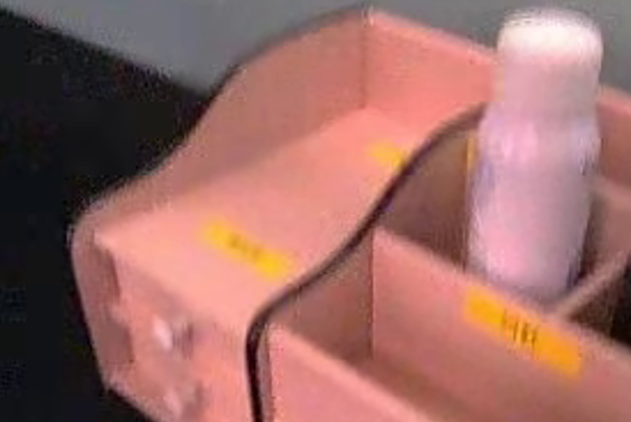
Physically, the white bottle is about 10cm in length.
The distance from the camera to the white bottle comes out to 30cm.
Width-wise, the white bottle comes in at 4cm.
